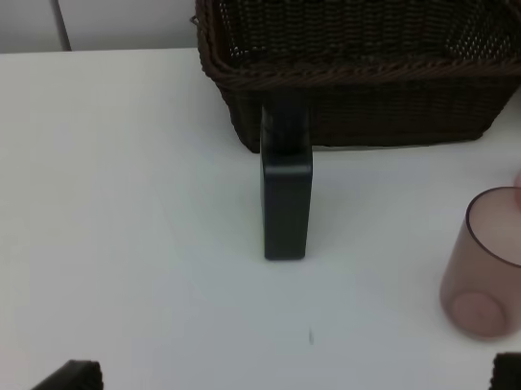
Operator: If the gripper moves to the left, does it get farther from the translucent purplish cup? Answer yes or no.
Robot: Yes
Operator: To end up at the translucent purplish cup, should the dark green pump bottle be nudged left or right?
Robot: Right
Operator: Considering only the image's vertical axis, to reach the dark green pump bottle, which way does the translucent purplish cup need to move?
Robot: Up
